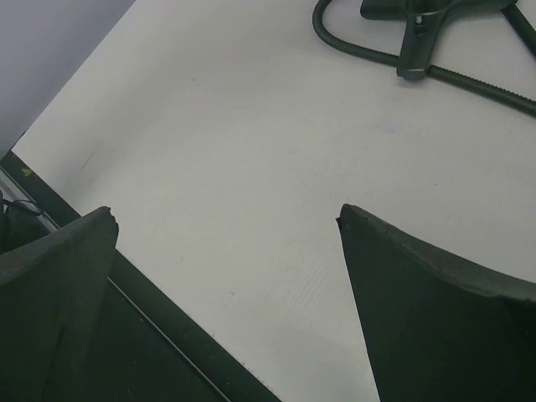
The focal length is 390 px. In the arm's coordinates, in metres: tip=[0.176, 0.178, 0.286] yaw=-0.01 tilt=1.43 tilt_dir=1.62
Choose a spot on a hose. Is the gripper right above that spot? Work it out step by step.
Hose: at (534, 108)
Going straight down, the gripper lands at: (347, 322)
Error right in the image ≈ 0.210 m
Error up in the image ≈ 0.181 m
Image right, in the arm's axes = (cos(yaw), sin(yaw)) = (cos(-0.01), sin(-0.01)) = (1.000, -0.010)
Image up, in the arm's axes = (-sin(yaw), cos(yaw)) = (0.010, 1.000)
Move = error right · image right + error up · image up = 0.210 · (1.000, -0.010) + 0.181 · (0.010, 1.000) = (0.212, 0.179) m
Target = tip + move = (0.176, 0.178) + (0.212, 0.179) = (0.388, 0.357) m
Length of the move = √(0.212² + 0.179²) = 0.277 m
Lined up (within 0.02 m)? 0.277 ≥ 0.02, so no
